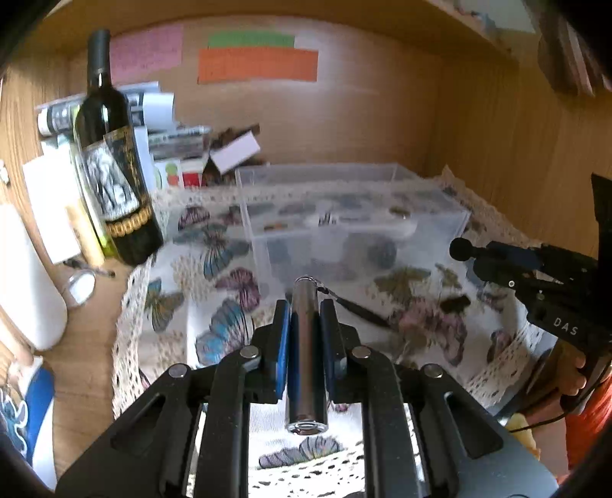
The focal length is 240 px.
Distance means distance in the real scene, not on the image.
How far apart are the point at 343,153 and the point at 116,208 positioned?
41.1 cm

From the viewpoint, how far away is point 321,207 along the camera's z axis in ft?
1.165

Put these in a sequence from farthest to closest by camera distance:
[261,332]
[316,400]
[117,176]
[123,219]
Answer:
1. [123,219]
2. [117,176]
3. [261,332]
4. [316,400]

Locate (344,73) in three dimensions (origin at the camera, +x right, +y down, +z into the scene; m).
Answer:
(0.071, -0.322, 0.346)

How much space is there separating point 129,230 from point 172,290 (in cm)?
9.1

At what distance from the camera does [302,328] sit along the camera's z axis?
0.106 metres

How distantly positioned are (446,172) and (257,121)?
1.356 ft

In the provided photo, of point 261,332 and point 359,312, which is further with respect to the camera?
point 359,312

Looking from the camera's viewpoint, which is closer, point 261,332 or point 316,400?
point 316,400

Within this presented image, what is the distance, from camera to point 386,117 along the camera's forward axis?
1.388 feet

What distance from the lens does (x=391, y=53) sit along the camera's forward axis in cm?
33.1

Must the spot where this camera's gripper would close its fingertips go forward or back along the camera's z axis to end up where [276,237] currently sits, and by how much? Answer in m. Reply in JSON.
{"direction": "forward", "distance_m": 0.041}

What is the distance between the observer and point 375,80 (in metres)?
0.366

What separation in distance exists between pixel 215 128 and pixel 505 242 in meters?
0.560

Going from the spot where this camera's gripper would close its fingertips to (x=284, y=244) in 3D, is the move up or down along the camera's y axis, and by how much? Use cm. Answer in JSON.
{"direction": "up", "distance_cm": 3.7}

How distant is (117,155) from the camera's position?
16.3 centimetres

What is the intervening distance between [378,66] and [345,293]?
434mm

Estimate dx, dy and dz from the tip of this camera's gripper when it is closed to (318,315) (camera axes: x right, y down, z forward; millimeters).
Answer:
(6, 0, -12)

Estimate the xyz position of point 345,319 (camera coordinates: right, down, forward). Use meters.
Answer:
(0.035, 0.063, 0.198)

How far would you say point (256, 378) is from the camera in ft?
0.228

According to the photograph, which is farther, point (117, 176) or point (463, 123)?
point (463, 123)

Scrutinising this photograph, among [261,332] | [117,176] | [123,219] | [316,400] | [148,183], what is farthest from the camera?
[148,183]

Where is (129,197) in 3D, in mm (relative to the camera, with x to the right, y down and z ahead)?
(-189, -53, 195)

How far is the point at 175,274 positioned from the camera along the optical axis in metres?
0.223

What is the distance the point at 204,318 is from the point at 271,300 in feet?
0.208

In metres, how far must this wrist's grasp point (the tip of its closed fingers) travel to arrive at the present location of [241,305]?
0.092

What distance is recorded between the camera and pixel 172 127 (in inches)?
10.38
